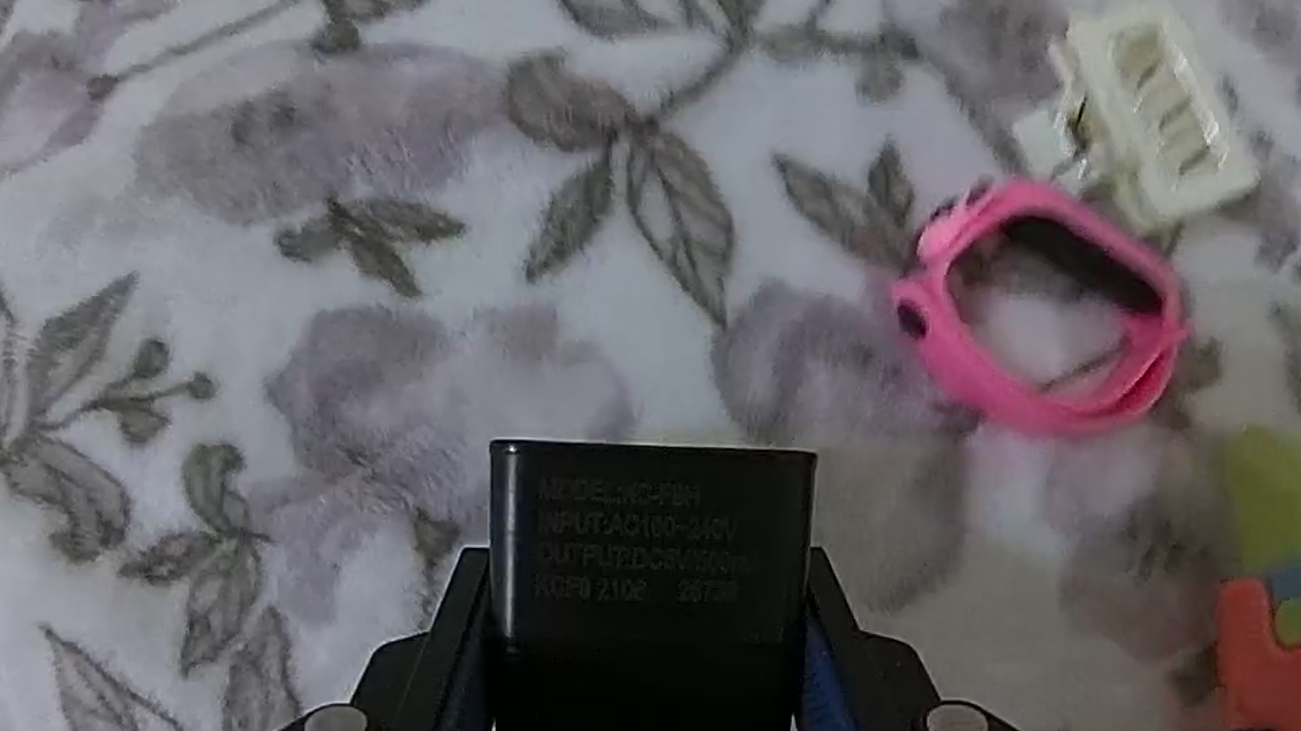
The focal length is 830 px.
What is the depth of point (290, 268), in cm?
15.3
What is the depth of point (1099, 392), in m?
0.152
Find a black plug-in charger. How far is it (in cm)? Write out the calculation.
Position in the image: (641, 574)
Edge pixels: (492, 630), (803, 641)
Size in pixels = sqrt((803 - 492)^2 + (641 - 630)^2) = 311 px
Physical size ≈ 3.9 cm
Distance = focal length * physical size / size in pixels = 830 * 3.9 / 311 = 10.4 cm
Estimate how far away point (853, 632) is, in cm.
9.5
